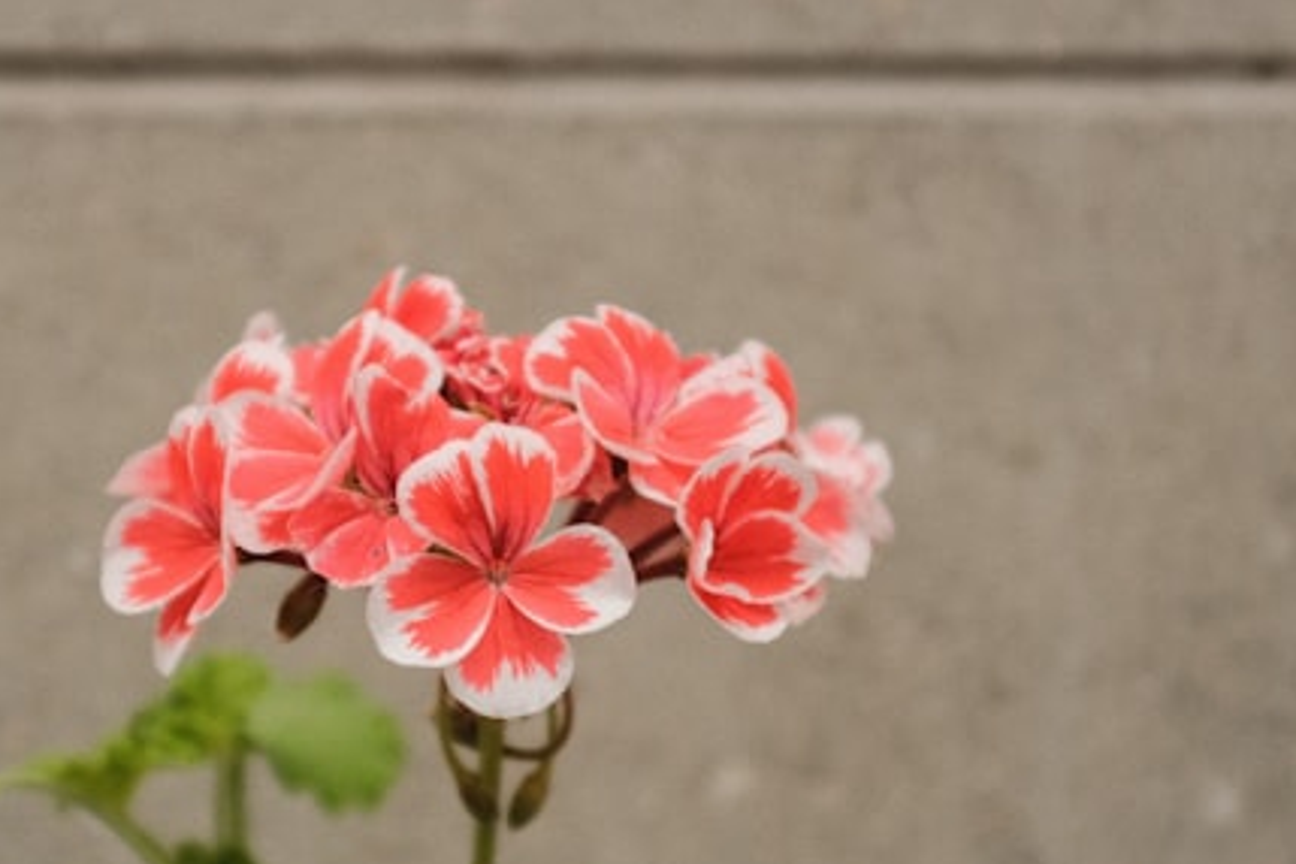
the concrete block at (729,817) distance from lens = 491 mm
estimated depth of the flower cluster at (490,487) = 316 mm
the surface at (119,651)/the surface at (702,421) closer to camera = The surface at (702,421)
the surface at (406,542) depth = 318 mm
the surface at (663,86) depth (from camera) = 485 mm
